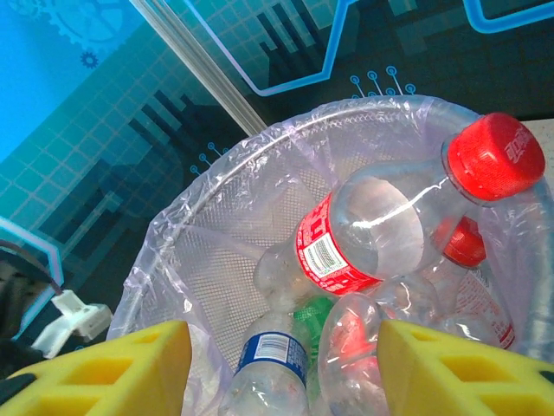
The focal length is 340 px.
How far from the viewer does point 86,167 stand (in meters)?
0.656

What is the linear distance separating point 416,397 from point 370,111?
0.622ft

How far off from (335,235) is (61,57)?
678mm

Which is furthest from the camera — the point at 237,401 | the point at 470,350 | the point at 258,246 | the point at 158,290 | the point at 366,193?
the point at 258,246

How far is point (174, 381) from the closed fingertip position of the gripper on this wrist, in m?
0.030

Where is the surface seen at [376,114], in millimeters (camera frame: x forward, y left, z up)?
(221, -65, 63)

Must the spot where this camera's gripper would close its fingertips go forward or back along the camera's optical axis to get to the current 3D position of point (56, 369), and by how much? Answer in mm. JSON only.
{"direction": "back", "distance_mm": 29}

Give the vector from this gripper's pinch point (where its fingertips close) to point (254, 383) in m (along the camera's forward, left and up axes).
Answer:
(0.135, 0.017, -0.082)

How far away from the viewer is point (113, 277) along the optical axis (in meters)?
0.709

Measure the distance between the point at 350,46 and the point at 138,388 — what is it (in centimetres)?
59.0

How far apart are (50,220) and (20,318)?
0.351 metres

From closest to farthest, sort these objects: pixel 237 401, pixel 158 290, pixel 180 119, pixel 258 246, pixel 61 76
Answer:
pixel 237 401, pixel 158 290, pixel 258 246, pixel 61 76, pixel 180 119

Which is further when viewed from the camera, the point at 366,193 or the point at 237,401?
the point at 237,401

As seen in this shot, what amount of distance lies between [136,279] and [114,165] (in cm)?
50.4

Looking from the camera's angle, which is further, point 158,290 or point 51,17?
point 51,17

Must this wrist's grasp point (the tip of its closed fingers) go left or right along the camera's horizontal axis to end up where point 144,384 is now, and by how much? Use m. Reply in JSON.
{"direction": "left", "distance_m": 0.027}

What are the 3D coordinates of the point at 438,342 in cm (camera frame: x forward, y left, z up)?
(7.5, -3.6, -2.9)

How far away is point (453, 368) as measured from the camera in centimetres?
7.0

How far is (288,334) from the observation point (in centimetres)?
27.5

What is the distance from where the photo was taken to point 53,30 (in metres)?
0.603

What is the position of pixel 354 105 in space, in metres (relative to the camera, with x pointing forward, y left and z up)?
(0.234, -0.053, 0.074)

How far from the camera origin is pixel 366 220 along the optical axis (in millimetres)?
168

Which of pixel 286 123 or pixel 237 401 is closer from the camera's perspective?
pixel 237 401

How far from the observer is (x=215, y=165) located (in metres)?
0.304

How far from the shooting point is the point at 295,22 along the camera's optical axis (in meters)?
0.568

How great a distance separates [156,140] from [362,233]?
668 millimetres

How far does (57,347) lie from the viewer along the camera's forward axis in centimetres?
37.4
